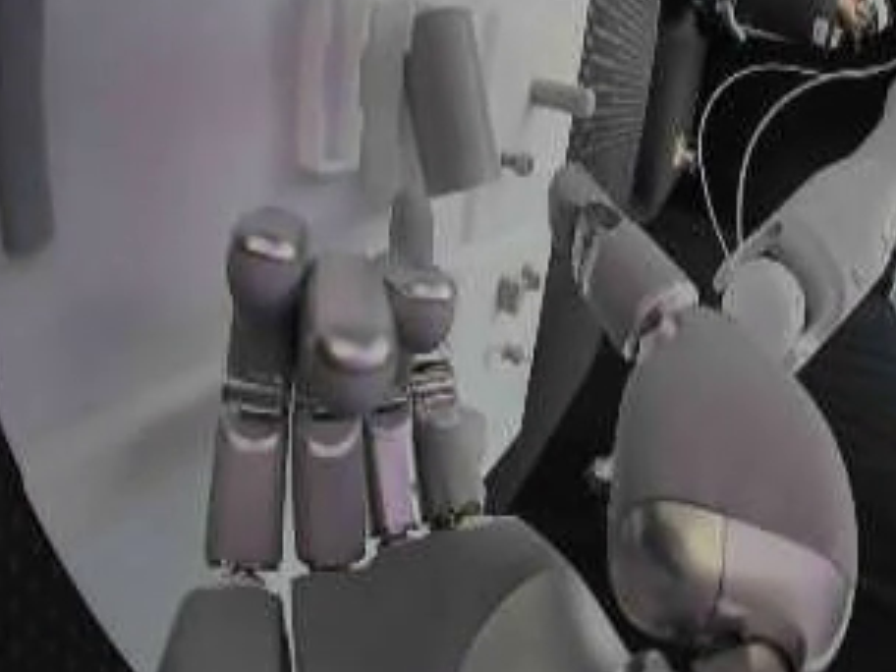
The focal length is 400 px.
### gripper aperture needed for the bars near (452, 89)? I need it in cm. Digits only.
3.2

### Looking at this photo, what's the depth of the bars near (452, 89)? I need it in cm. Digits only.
14.6

